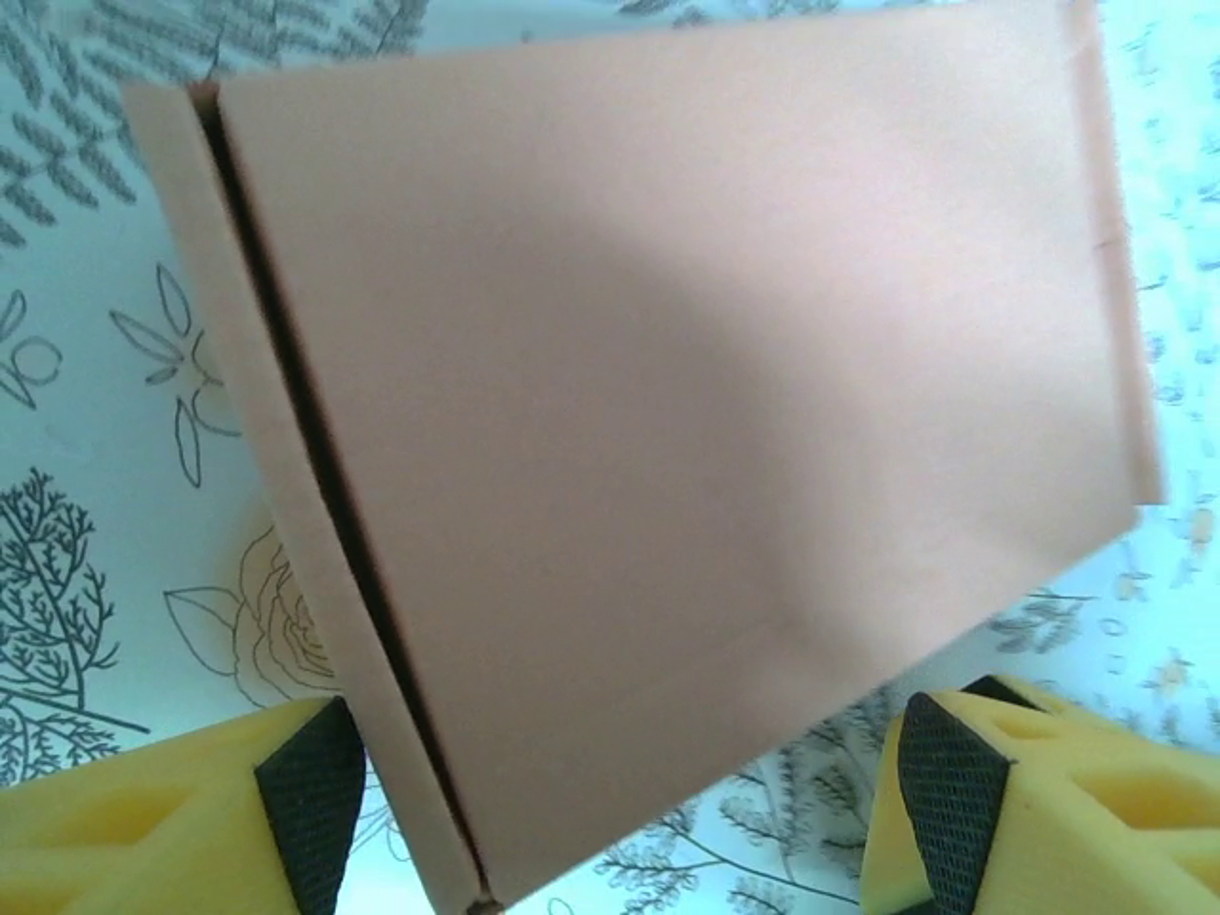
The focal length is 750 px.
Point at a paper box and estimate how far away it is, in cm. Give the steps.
Position in the image: (679, 372)
Edges: (609, 39), (715, 779)
Size in the image = √((715 − 609)² + (779 − 39)²) = 748 px
Physical size ≈ 9.9 cm
Depth = focal length × physical size ÷ size in the image = 750 × 9.9 ÷ 748 = 9.9 cm
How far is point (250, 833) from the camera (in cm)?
6.9
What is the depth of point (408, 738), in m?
0.081
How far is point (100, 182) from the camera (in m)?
0.105
